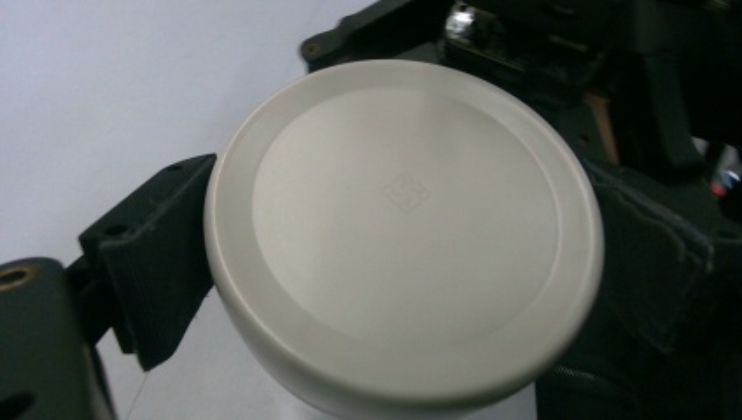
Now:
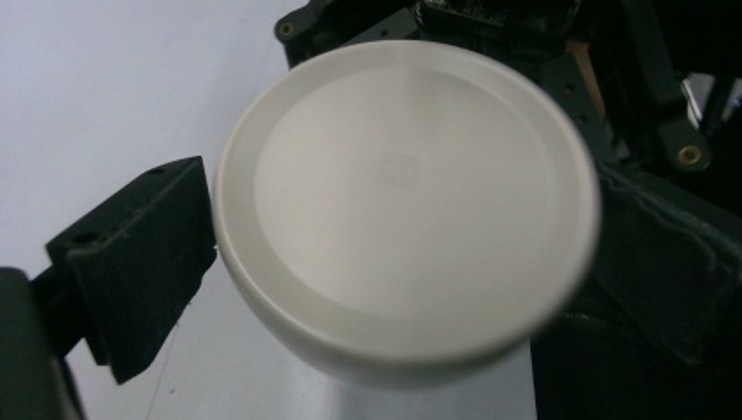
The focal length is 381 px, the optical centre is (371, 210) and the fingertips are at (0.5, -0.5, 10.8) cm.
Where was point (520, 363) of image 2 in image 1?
[524, 413]
